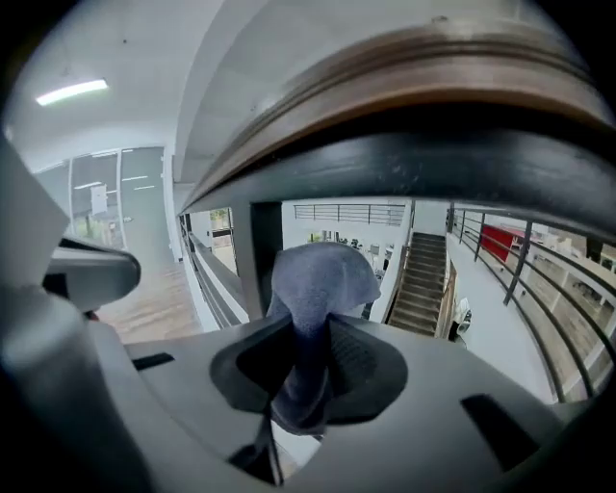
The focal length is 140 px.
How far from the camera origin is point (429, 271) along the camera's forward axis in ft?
12.143

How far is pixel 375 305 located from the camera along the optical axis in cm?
220.9

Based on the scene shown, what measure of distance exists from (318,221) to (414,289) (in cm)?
585.0

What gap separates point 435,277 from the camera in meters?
3.479

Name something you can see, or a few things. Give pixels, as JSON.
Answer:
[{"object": "blue-grey cloth", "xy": [318, 280]}]

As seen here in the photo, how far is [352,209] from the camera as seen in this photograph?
22.219ft

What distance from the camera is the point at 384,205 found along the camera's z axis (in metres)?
5.778

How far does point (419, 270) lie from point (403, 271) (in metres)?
0.546

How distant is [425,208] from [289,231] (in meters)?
7.809

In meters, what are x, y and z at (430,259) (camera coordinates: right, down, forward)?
(3.956, 0.530, 3.922)

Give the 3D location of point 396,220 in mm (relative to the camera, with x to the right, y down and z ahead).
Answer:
(3731, -996, 5676)

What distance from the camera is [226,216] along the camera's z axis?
271.74 inches

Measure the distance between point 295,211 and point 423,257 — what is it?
7.470m

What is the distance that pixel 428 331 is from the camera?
2.687 meters

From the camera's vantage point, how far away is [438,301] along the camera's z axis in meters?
3.026
